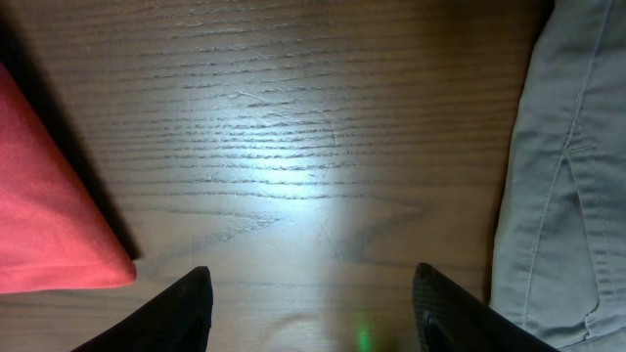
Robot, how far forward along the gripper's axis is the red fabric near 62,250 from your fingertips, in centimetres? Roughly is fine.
7 centimetres
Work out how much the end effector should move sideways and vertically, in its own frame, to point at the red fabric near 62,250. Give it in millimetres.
left by 140 millimetres, down by 41 millimetres
